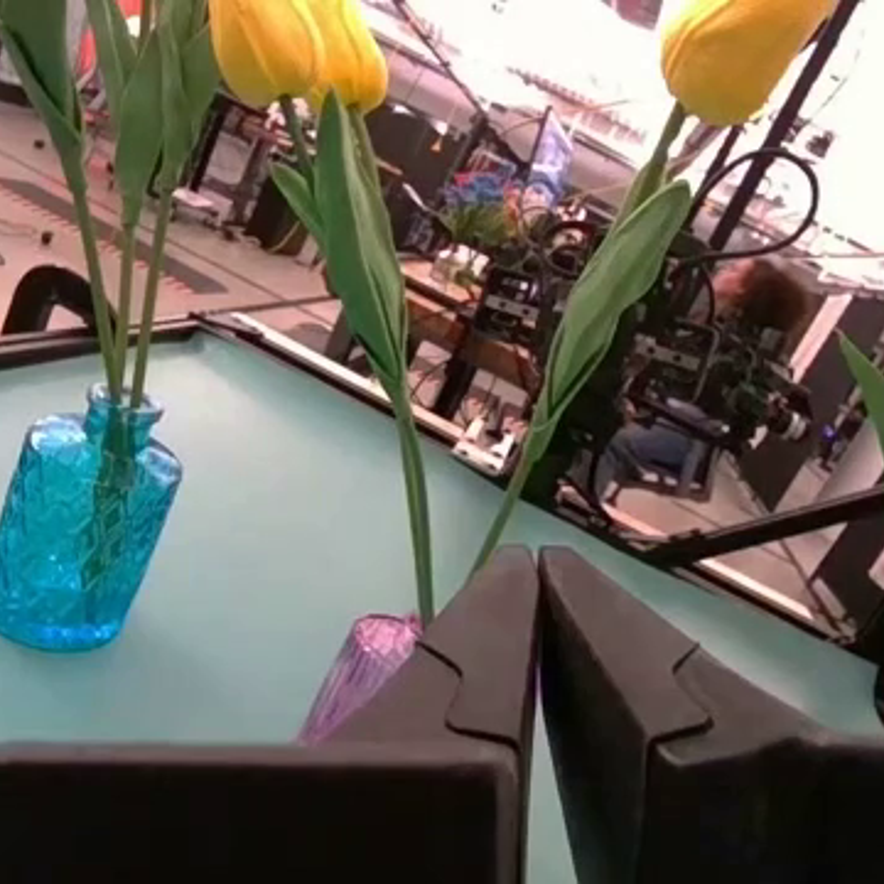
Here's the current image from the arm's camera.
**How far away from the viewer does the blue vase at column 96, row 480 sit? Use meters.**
about 0.326 m

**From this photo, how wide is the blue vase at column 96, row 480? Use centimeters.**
about 6.2 cm

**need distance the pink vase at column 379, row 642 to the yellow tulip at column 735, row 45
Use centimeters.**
about 24.7 cm

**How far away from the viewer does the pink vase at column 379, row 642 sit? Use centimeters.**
about 32.9 cm

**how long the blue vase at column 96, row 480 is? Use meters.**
about 0.110 m

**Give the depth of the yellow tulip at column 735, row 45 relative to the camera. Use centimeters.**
about 19.1 cm

